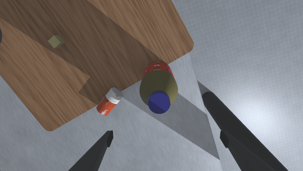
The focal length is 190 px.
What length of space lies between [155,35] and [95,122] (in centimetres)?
26.2

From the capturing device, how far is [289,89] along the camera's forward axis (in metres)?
1.119

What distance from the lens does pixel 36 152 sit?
499mm

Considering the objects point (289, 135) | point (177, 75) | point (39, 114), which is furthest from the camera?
point (289, 135)

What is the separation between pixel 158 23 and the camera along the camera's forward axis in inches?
15.72

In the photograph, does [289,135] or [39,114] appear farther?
[289,135]

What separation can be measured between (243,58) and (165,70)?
3.015ft

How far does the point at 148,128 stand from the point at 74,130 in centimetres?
19.2

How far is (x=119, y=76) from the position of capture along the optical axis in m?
0.434

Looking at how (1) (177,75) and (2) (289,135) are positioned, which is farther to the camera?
(2) (289,135)

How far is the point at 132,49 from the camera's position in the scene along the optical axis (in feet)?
1.364

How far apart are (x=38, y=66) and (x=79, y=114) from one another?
0.480 feet

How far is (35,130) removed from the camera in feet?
1.579

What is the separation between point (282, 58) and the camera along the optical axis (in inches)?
42.13

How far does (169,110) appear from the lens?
457 millimetres

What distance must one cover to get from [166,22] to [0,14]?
0.361m

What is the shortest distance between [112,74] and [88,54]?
7.3cm

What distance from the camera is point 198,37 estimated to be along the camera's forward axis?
1048 mm

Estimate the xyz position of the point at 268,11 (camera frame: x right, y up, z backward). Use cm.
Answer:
(63.8, 40.1, -100.4)

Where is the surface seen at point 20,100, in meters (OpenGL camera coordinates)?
(-0.324, -0.039, -0.460)

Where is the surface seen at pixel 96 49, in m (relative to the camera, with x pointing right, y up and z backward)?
(-0.125, 0.081, -0.418)

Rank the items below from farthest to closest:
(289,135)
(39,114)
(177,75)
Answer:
1. (289,135)
2. (39,114)
3. (177,75)

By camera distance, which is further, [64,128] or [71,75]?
[64,128]
